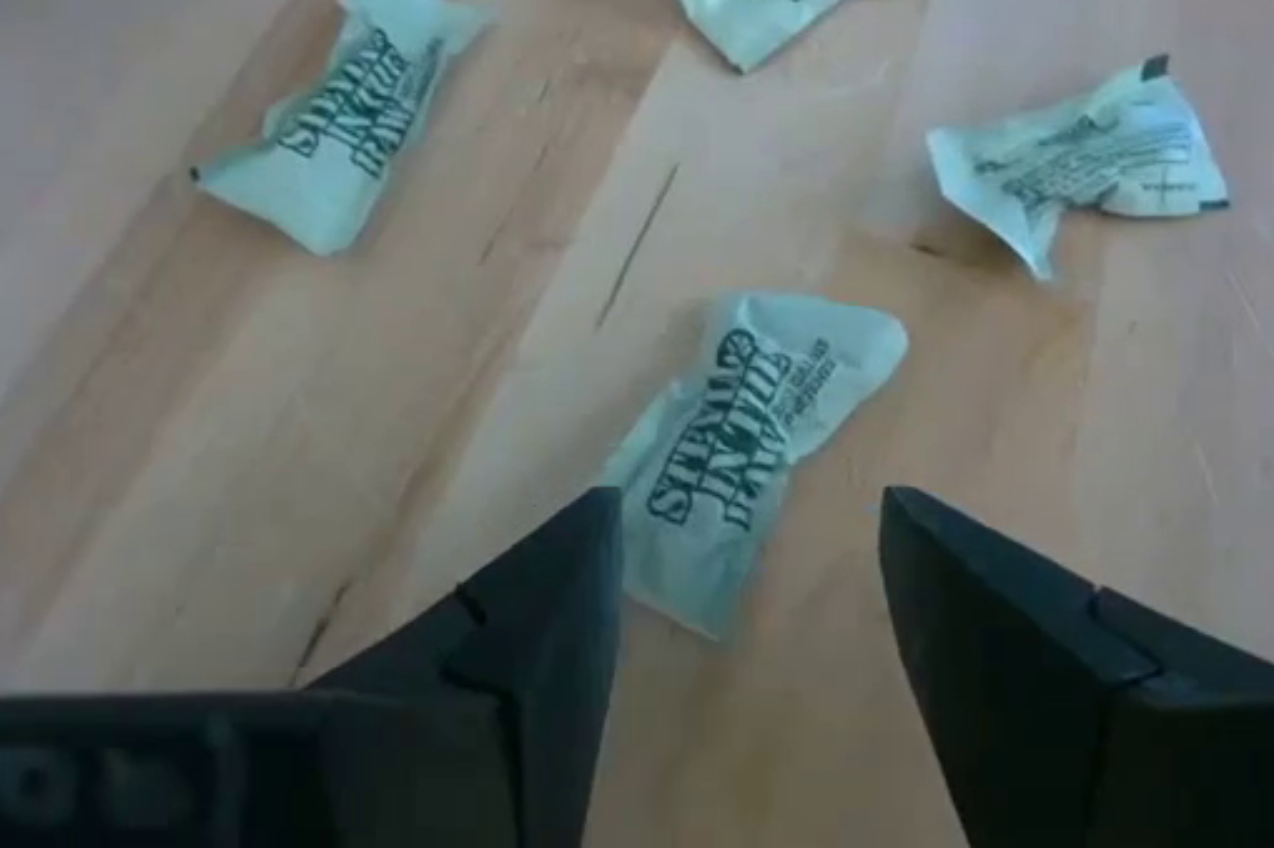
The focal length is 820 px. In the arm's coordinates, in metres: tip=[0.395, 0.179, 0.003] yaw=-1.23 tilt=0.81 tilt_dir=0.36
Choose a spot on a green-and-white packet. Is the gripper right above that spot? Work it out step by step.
Green-and-white packet: at (1107, 154)
Going straight down, the gripper lands at: (768, 540)
Gap right in the picture ≈ 0.061 m
Gap up in the picture ≈ 0.067 m
Picture right, in the arm's axes = (cos(yaw), sin(yaw)) = (cos(-1.23), sin(-1.23)) = (0.334, -0.942)
Picture up, in the arm's axes = (-sin(yaw), cos(yaw)) = (0.942, 0.334)
Move = gap right · picture right + gap up · picture up = 0.061 · (0.334, -0.942) + 0.067 · (0.942, 0.334) = (0.083, -0.035) m
Target = tip + move = (0.395, 0.179) + (0.083, -0.035) = (0.478, 0.144) m
Distance to move = √(0.083² + (-0.035)²) = 0.090 m
Lined up (within 0.02 m)? 0.090 ≥ 0.02, so no
